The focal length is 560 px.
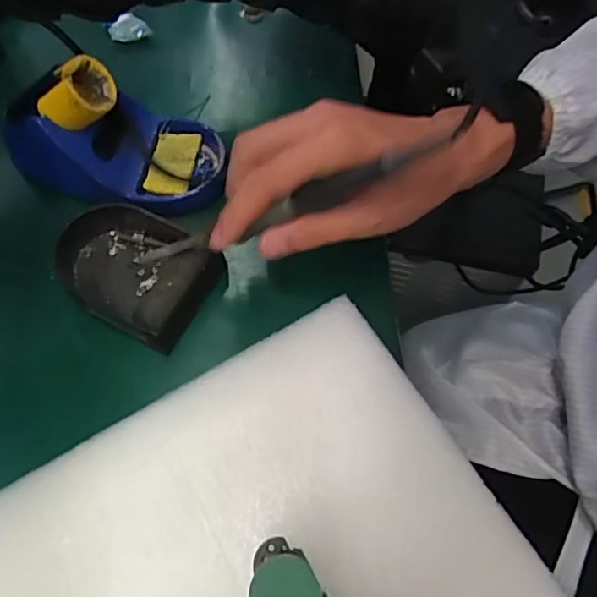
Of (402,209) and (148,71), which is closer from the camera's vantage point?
(402,209)

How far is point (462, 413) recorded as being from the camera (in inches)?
18.84

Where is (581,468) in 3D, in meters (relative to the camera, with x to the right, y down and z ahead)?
(0.198, 0.119, 0.390)

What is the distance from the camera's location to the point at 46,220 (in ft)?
1.378

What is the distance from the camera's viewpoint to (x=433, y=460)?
0.300 m

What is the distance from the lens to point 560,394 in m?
0.462

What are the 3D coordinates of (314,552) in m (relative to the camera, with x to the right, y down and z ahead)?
(0.008, 0.129, 0.283)

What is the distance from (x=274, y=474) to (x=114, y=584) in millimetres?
94

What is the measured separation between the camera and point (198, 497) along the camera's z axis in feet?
0.960

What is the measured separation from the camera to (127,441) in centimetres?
30.5

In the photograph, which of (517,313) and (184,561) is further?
(517,313)

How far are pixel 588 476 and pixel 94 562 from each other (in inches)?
12.66

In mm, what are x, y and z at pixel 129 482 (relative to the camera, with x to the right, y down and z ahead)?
(-90, 98, 296)

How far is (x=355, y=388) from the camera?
319 mm

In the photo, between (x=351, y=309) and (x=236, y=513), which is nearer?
(x=236, y=513)

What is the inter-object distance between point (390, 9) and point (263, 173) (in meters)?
0.203

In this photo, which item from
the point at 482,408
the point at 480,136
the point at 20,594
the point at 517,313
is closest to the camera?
the point at 20,594

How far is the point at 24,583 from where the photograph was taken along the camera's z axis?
0.917 feet

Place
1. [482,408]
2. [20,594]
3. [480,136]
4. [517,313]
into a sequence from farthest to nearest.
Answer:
[517,313] > [482,408] > [480,136] > [20,594]

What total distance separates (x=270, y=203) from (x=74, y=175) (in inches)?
6.49

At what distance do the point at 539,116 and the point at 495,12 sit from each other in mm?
729

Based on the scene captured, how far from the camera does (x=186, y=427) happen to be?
1.009ft

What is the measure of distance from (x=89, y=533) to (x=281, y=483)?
0.102 metres
